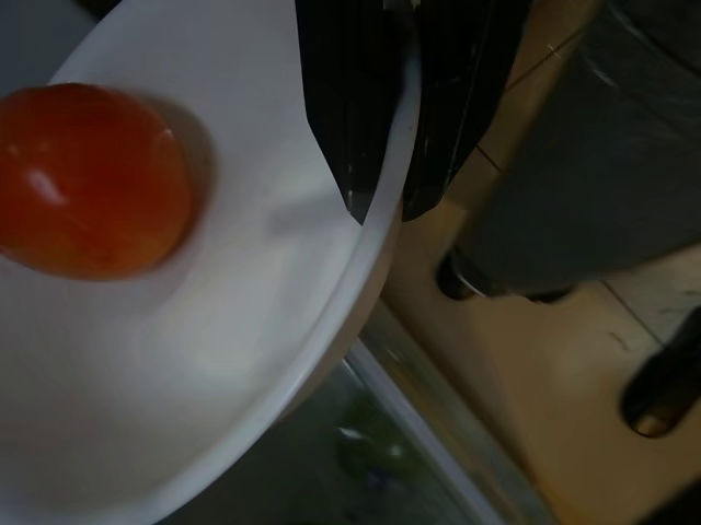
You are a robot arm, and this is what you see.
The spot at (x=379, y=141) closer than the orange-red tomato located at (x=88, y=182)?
yep
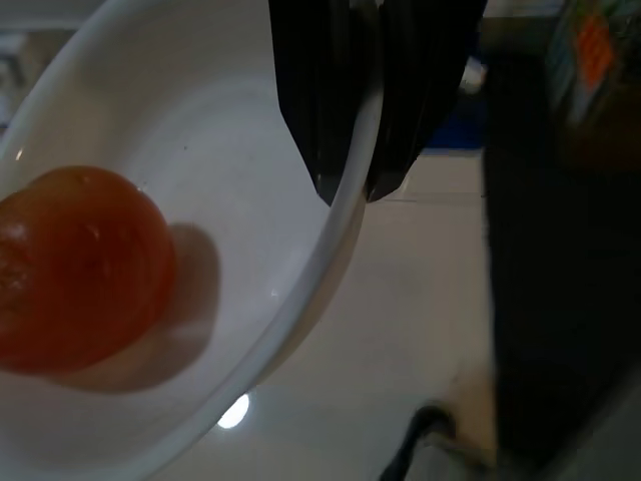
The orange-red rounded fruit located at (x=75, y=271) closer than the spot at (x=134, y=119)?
yep
